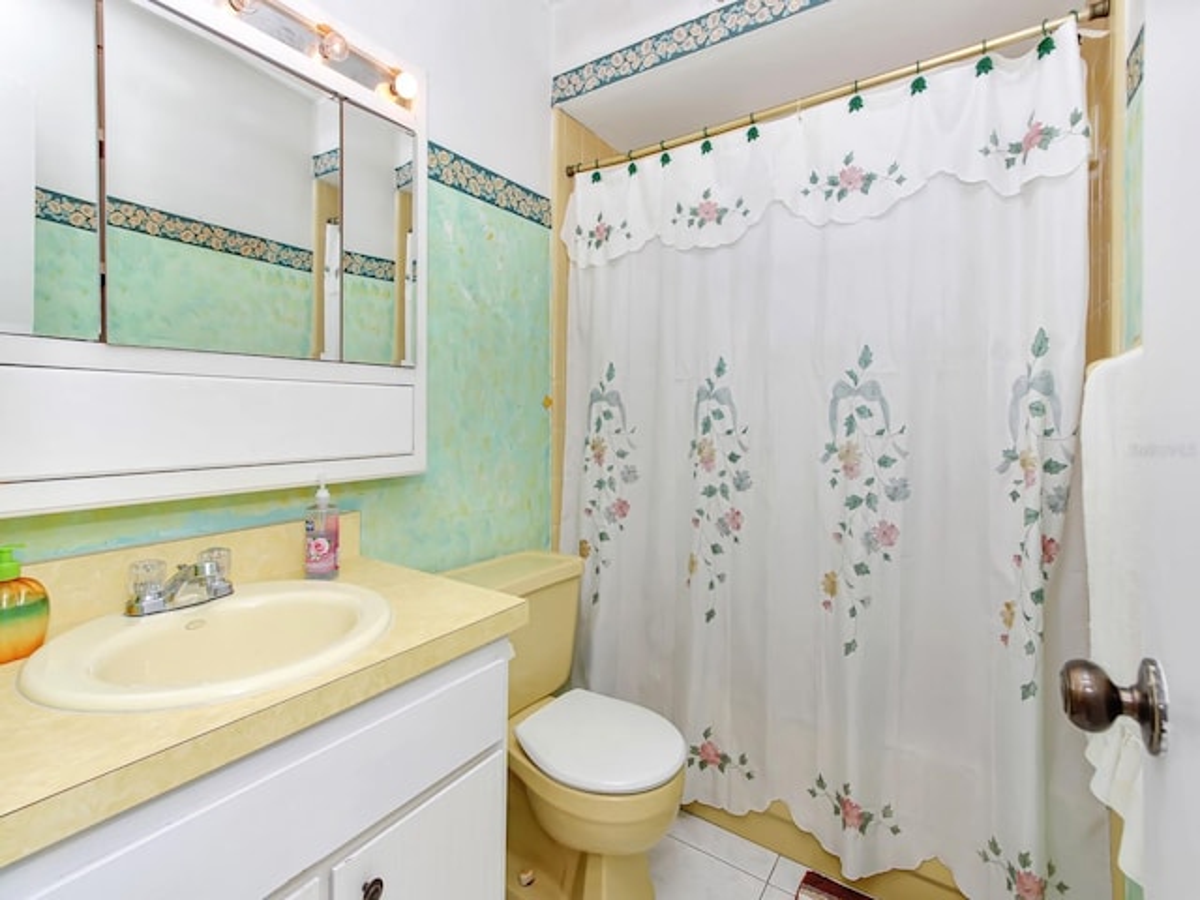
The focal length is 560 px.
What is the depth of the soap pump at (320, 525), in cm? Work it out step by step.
Edges: (322, 483), (322, 579)
True size ≈ 20.3 cm
Apparent size = 579 - 483 = 96 px
Depth = focal length × true size / apparent size = 560 × 20.3 / 96 = 118.4 cm
